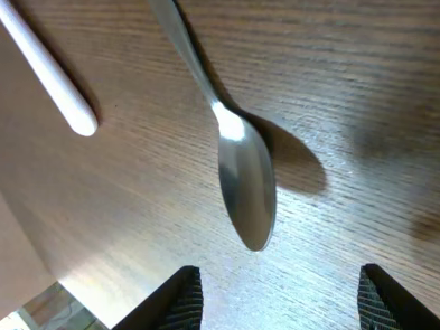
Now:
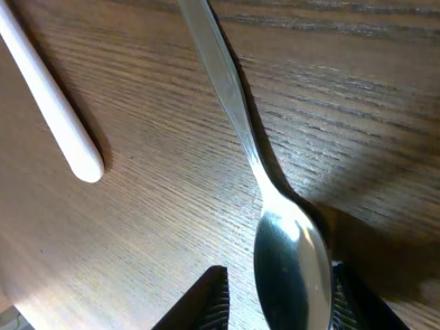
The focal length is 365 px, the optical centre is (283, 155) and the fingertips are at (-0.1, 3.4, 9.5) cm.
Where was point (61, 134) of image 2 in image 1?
[58, 98]
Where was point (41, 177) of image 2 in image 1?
[54, 145]
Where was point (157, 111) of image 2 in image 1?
[125, 57]
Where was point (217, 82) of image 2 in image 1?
[162, 18]
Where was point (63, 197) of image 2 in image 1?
[73, 160]
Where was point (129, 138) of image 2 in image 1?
[110, 88]
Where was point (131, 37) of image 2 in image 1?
out of view
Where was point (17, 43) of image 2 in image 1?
[12, 22]
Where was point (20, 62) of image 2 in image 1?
[18, 39]
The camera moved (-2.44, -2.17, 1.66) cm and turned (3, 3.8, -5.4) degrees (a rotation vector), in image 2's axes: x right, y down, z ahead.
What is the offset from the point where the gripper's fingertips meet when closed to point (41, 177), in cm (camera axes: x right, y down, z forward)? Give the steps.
In image 1: (54, 145)
Lens distortion: small
Corrected for the turn = (54, 145) rotated by (-3, -3.8, 5.4) degrees = (20, 140)
Shift in y = 140 − 177 = -37 px
Pixels from centre = 140 − 155 = -15 px
Depth = (focal length × move down − pixels from centre × move ahead) / shift = (365 × (-2.17) − (-15) × 1.66) / (-37) = (-792.05 − (-24.9)) / (-37) = -767.15 / (-37) = 20.7 cm
Right of the camera ≈ -13.9 cm
Down from the camera ≈ 1.3 cm
Offset = (right, down, depth) − fingertips = (-13.9, 1.3, 20.7) − (-0.1, 3.4, 9.5) = (-13.8, -2.1, 11.2) cm
Between the fingers? no
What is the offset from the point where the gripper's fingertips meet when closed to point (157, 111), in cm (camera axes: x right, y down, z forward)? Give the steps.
In image 1: (125, 57)
Lens distortion: small
Corrected for the turn = (125, 57) rotated by (-3, -3.8, 5.4) degrees = (107, 59)
Shift in y = 59 − 111 = -52 px
Pixels from centre = 59 − 155 = -96 px
Depth = (focal length × move down − pixels from centre × move ahead) / shift = (365 × (-2.17) − (-96) × 1.66) / (-52) = (-792.05 − (-159.36)) / (-52) = -632.69 / (-52) = 12.2 cm
Right of the camera = (x − centre x) × depth / focal length = (157 − 283) × 12.2 / 365 = -4.2 cm
Down from the camera = (y − centre y) × depth / focal length = (111 − 155) × 12.2 / 365 = -1.5 cm
Offset = (right, down, depth) − fingertips = (-4.2, -1.5, 12.2) − (-0.1, 3.4, 9.5) = (-4.1, -4.9, 2.7) cm
Between the fingers? no
